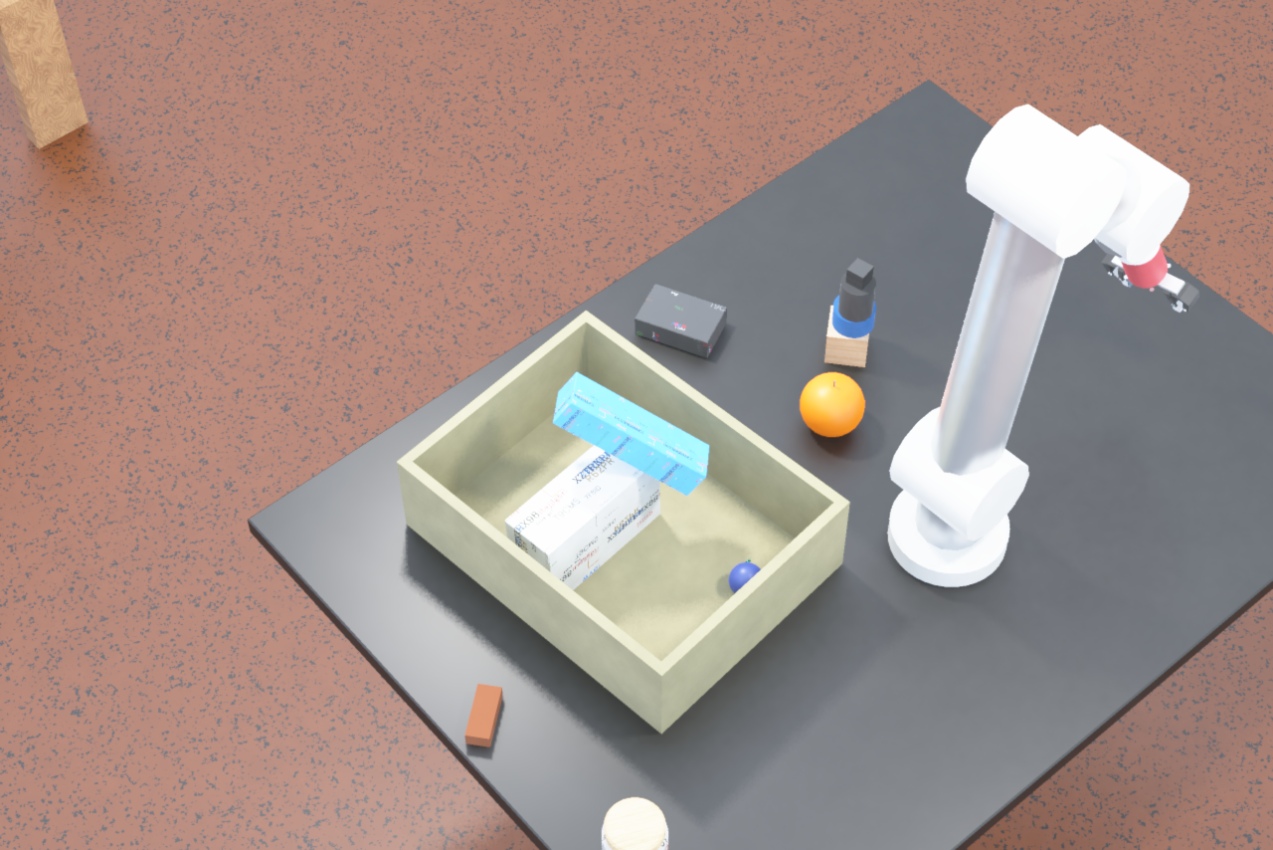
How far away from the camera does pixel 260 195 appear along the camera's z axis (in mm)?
3799

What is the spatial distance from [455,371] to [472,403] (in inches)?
42.82

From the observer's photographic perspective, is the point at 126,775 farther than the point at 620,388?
Yes

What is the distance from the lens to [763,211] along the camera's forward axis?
2.82 m

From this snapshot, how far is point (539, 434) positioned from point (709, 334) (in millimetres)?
242

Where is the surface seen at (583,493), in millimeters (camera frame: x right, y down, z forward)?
(-58, 75, 2419)

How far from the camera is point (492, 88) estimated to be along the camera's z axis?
3957mm

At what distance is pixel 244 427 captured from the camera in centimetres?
349.3

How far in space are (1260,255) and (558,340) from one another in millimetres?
1643

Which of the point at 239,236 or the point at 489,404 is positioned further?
the point at 239,236

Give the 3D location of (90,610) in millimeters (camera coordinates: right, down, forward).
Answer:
(-814, 277, 3285)

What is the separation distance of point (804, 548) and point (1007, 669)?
264 mm

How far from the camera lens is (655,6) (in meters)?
4.08

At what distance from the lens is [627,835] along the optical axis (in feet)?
6.96

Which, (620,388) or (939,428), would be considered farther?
(620,388)

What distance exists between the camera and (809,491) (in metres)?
2.42

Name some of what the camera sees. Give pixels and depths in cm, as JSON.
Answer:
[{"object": "box", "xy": [585, 516], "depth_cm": 240.0}]

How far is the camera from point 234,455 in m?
3.46
